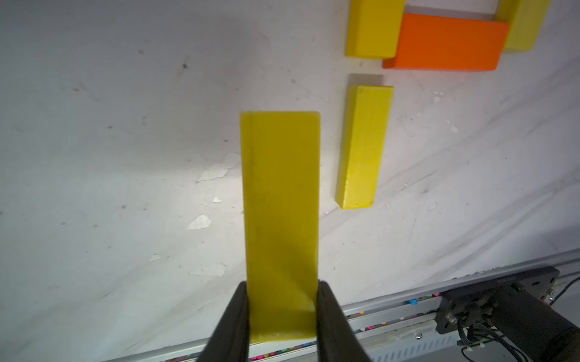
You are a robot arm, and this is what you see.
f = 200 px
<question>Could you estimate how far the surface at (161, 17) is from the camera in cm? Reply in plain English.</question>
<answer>Roughly 11.6 centimeters.</answer>
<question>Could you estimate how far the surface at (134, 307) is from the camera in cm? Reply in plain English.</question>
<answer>Roughly 17.7 centimeters.</answer>
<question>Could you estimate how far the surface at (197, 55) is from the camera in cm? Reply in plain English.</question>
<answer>Roughly 12.5 centimeters.</answer>
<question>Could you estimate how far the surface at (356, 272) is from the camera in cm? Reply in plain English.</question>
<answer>Roughly 22.0 centimeters.</answer>
